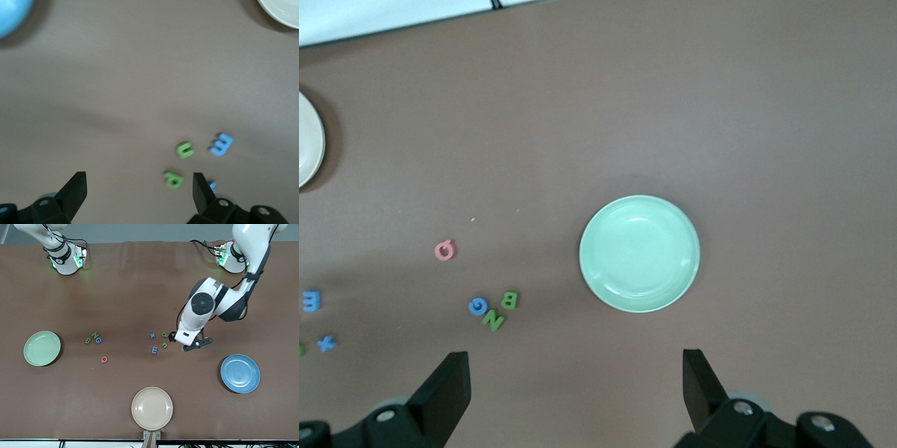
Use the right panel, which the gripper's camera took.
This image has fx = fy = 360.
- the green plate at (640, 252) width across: 20 centimetres.
